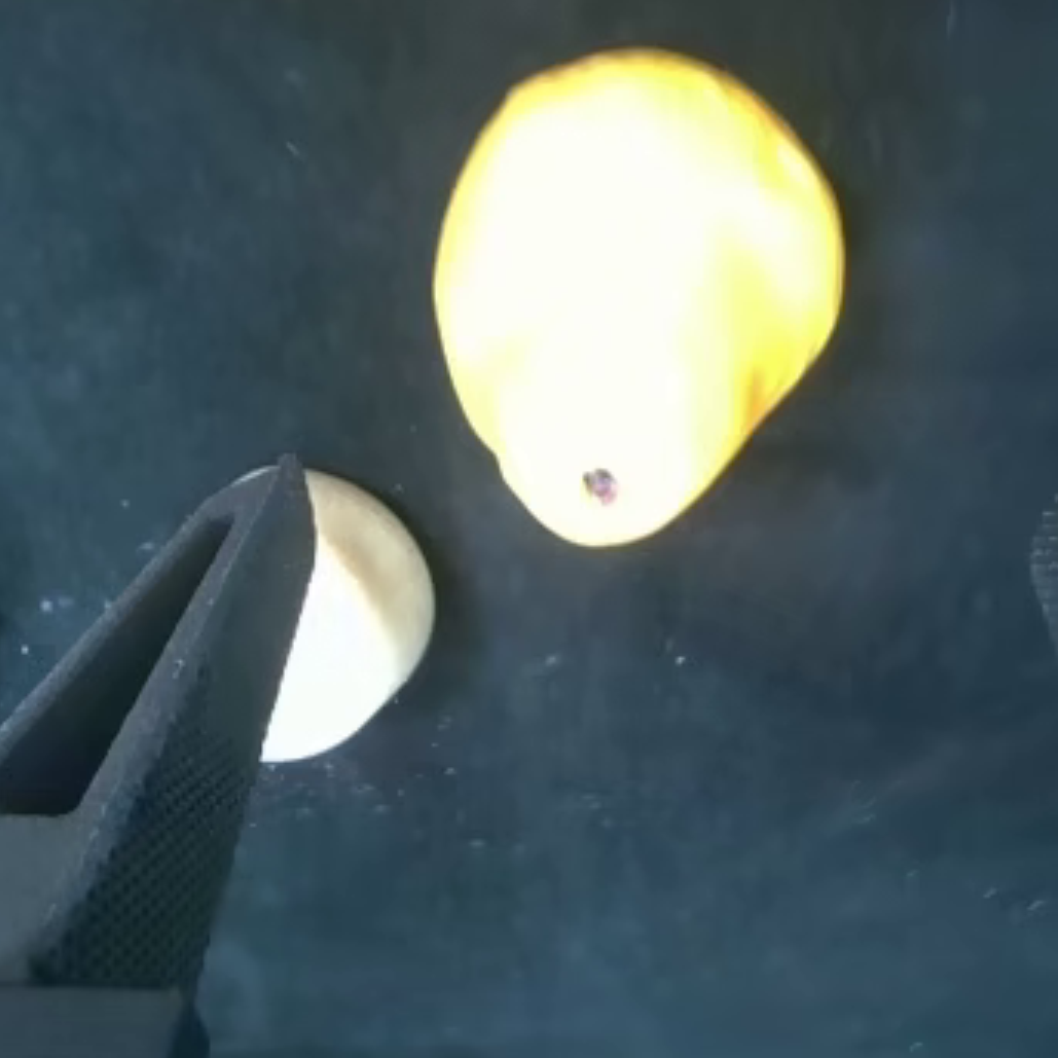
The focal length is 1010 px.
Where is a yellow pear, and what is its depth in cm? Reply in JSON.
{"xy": [643, 235], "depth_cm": 13.9}
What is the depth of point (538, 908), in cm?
27.7
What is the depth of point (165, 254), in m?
0.20
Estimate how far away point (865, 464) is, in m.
0.21
